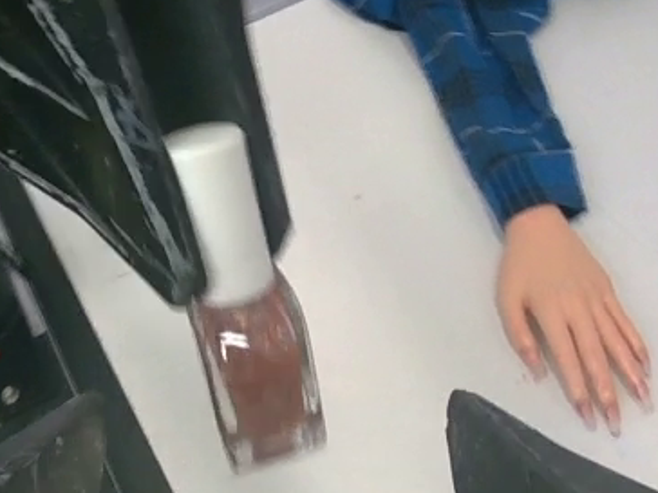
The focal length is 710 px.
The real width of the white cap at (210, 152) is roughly 1.2 centimeters.
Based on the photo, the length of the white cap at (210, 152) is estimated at 3.2 centimeters.
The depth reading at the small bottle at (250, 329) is 12.9 centimeters.
